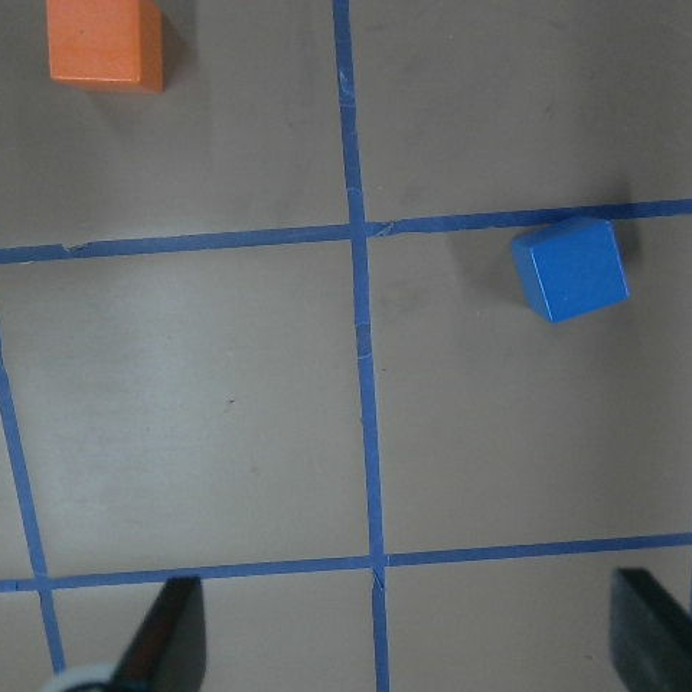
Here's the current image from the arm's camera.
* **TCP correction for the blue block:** 11.3cm to the right and 8.3cm up
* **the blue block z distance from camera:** 38.8cm
